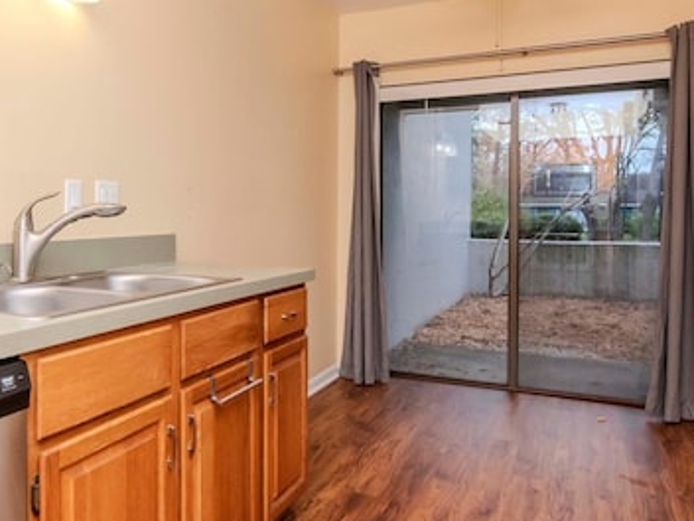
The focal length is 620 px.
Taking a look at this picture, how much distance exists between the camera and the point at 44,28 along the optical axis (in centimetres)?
180

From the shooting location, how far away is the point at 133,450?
1.42 meters

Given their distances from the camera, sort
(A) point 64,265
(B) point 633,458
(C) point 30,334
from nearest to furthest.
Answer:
(C) point 30,334, (A) point 64,265, (B) point 633,458

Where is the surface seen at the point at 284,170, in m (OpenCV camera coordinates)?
(-0.37, -0.52, 3.53)

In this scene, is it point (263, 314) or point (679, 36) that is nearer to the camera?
point (263, 314)

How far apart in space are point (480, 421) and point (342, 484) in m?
1.15

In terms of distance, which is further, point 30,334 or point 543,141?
point 543,141

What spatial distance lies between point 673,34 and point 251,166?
242 centimetres

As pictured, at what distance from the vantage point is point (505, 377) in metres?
4.25

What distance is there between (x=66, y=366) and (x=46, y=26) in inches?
47.7

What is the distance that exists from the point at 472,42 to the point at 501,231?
48.4 inches

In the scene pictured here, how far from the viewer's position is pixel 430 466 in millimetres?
2916

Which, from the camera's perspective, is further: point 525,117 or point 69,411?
point 525,117

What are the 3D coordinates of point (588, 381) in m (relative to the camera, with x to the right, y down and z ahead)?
(1.44, 0.72, 4.13)

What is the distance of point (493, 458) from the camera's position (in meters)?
3.06

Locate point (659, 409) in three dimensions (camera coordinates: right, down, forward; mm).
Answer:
(1678, 800, 3779)

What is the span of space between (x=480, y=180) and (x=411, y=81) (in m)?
0.80

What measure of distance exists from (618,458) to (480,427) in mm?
632

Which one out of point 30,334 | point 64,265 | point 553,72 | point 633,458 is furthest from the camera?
point 553,72

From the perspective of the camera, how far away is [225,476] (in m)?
1.82

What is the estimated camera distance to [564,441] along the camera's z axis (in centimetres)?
333

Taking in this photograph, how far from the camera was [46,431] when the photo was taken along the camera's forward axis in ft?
3.80

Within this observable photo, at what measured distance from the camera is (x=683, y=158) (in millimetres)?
3591
